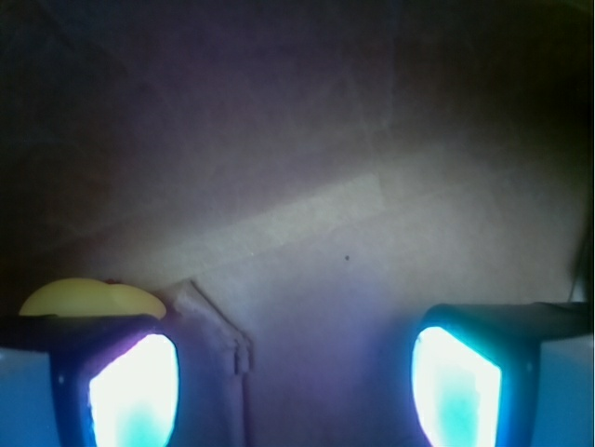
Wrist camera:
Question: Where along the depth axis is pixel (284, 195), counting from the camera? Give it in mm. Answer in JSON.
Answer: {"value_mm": 83}

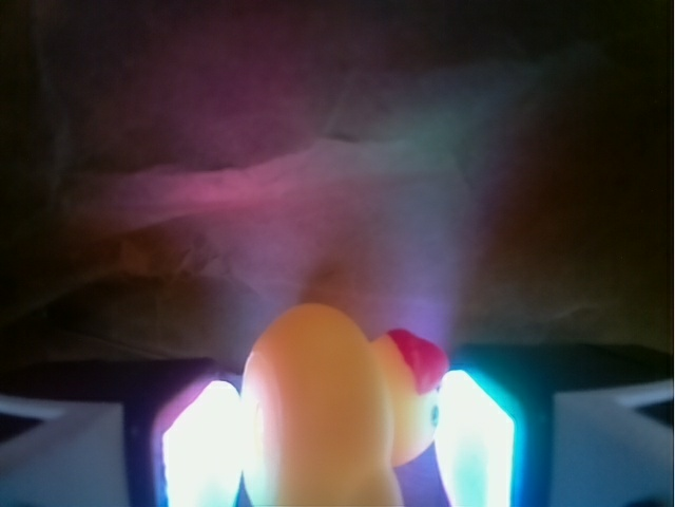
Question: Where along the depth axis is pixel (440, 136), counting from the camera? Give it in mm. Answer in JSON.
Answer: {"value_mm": 86}

